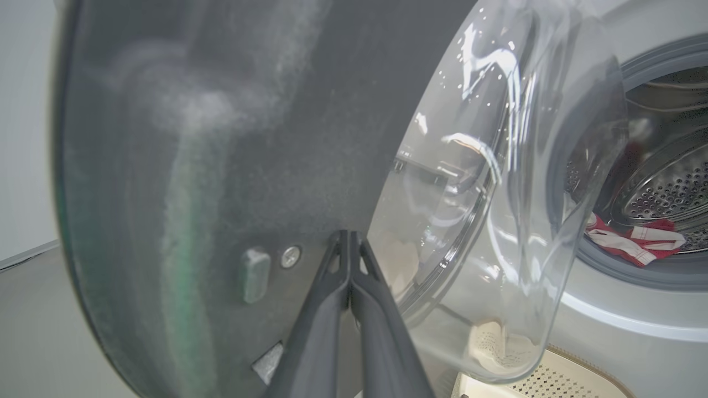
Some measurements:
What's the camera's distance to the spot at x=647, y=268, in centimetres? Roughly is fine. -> Approx. 36 centimetres
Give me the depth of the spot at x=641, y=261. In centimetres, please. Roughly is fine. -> Approx. 37 centimetres
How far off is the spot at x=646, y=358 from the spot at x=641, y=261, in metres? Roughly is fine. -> Approx. 0.15 metres
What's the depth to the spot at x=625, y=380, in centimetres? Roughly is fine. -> Approx. 41 centimetres
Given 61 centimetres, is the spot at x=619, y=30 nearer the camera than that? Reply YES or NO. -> YES
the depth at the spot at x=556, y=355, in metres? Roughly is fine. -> Approx. 0.44 metres
